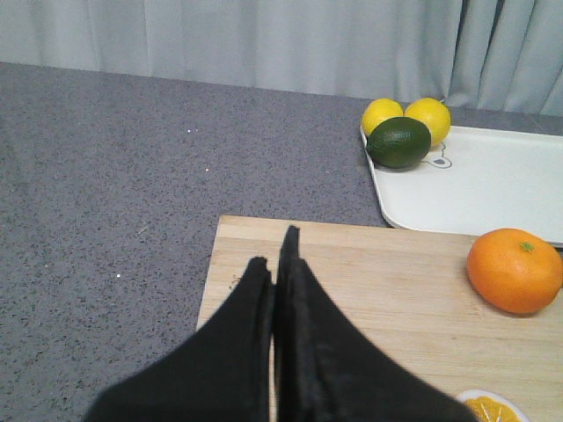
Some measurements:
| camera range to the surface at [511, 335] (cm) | 35.9 |
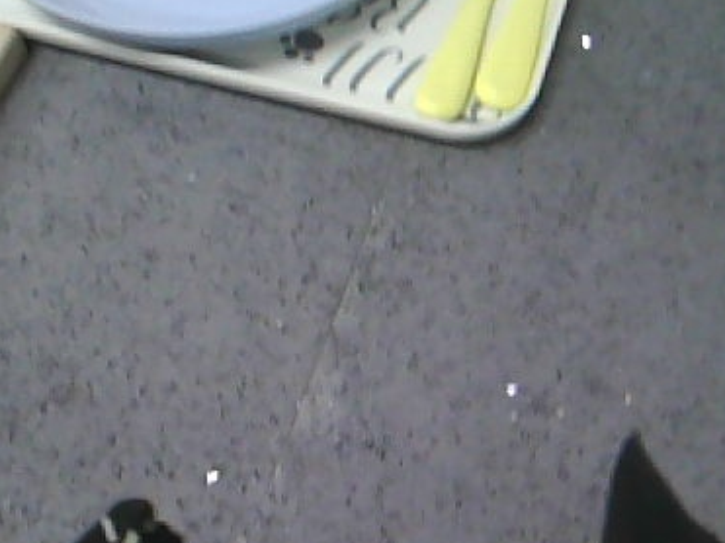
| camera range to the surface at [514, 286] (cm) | 37.5 |
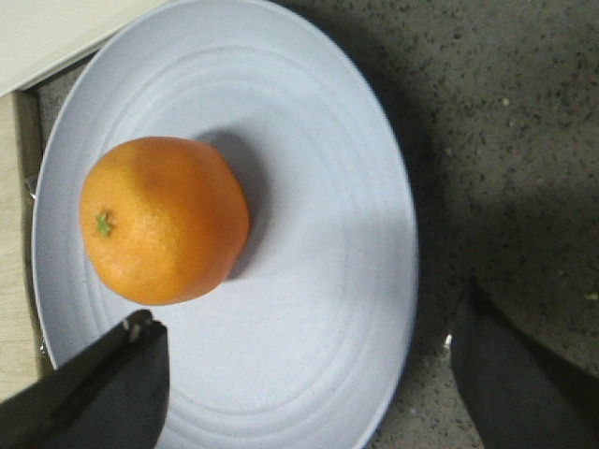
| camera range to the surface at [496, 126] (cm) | 16.7 |
